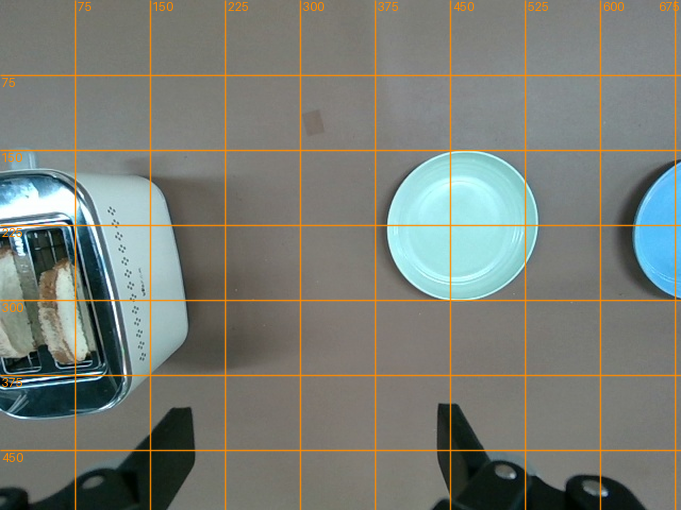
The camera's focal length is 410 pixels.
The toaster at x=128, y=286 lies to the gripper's left.
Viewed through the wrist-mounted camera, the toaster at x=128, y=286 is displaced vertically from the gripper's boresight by eleven millimetres up.
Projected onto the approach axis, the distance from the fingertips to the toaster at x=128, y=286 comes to two hundred sixty-five millimetres.
